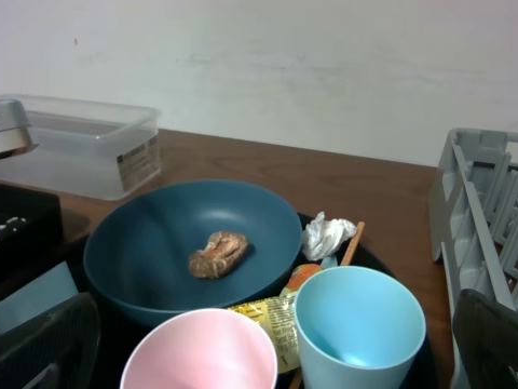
What is the depth of the blue plate at x=148, y=236 relative to the pink cup, as seen from the camera: closer or farther?
farther

Which side of the jaws is the blue plate at x=148, y=236 on in the picture, left or right?
left

Answer left or right: which side of the pink cup is the hand on in the photo?
right

In this photo, would you say the blue plate at x=148, y=236 is down or up from the pink cup?
up

